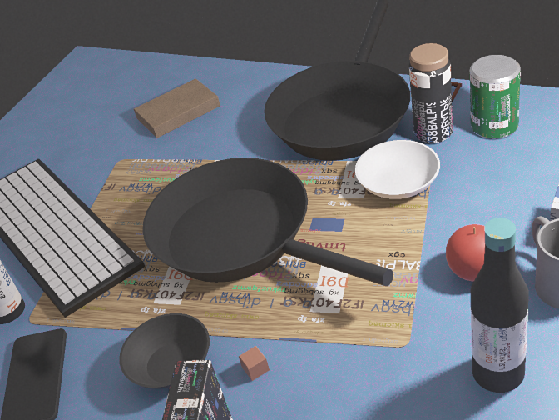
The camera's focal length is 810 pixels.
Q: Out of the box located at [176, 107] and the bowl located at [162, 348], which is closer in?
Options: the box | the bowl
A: the bowl
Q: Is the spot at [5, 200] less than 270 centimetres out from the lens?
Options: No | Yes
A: Yes
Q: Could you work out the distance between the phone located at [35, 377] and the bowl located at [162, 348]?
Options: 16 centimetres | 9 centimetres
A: 16 centimetres
